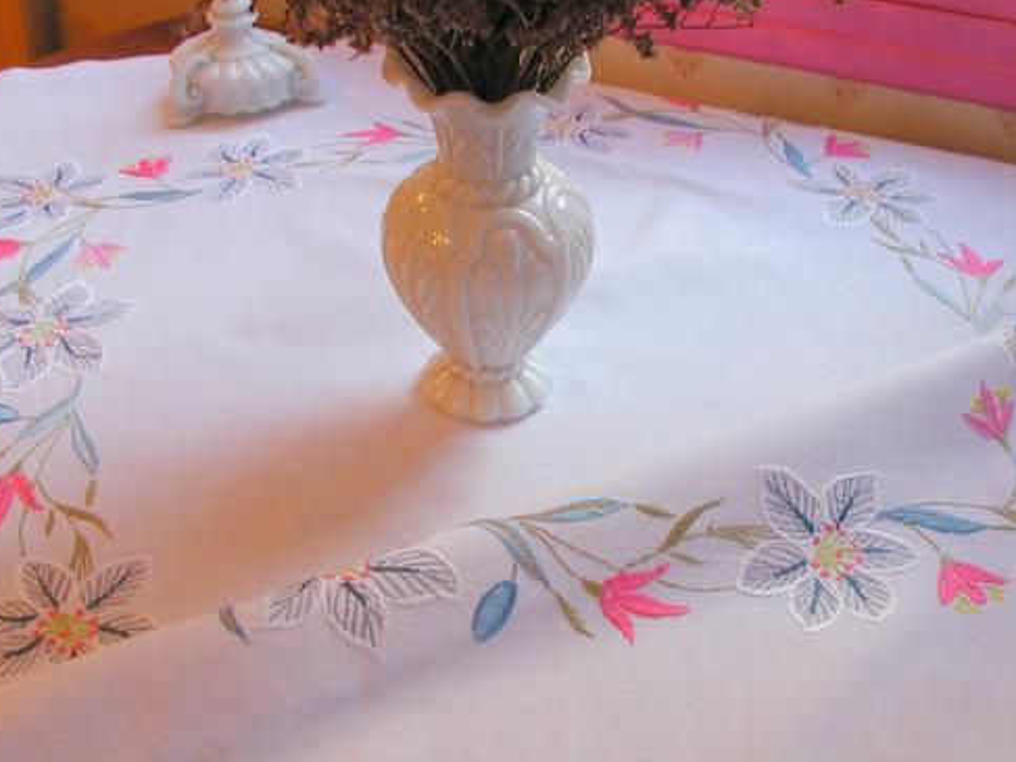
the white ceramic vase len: 0.2 meters.
